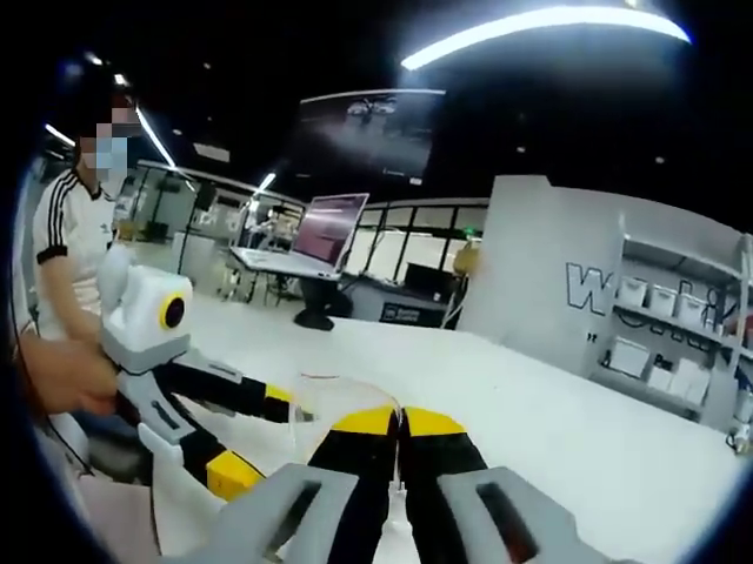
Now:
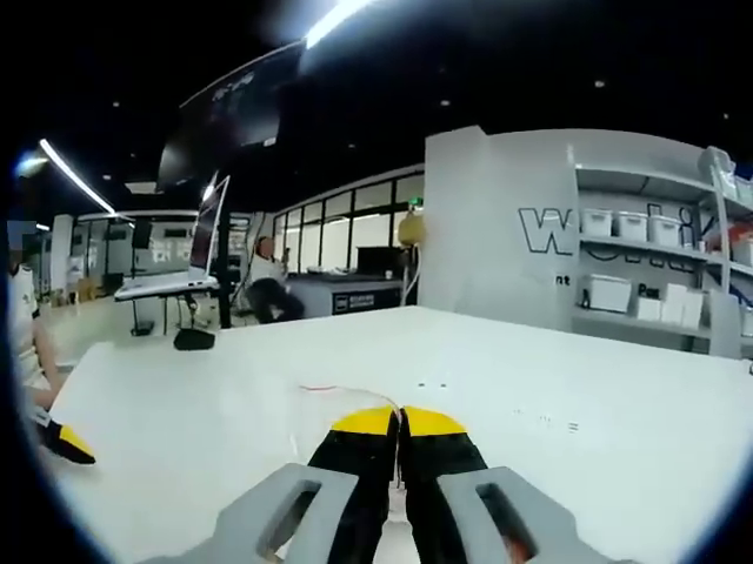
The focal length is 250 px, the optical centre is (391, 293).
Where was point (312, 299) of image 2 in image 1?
[364, 302]
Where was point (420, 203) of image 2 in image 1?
[477, 235]
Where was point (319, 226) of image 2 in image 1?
[374, 232]
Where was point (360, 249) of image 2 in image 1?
[411, 265]
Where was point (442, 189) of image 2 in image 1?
[503, 229]
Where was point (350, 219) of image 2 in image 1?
[405, 233]
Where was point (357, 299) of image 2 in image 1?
[403, 312]
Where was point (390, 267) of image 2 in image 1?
[439, 290]
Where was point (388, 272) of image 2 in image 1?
[437, 294]
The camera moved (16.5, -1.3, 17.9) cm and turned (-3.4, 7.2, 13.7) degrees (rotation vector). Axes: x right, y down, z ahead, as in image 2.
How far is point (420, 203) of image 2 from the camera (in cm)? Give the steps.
In image 1: (477, 235)
Lens distortion: small
Corrected for the turn = (477, 235) rotated by (3.4, -7.2, -13.7) degrees = (427, 206)
Parallax in x = 427 − 420 = 7 px, too small to triangulate
Depth ≈ 347.4 cm
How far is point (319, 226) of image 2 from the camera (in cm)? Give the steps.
In image 1: (374, 232)
Lens distortion: small
Corrected for the turn = (374, 232) rotated by (3.4, -7.2, -13.7) degrees = (325, 225)
Parallax in x = 325 − 319 = 6 px, too small to triangulate
Depth ≈ 471.0 cm
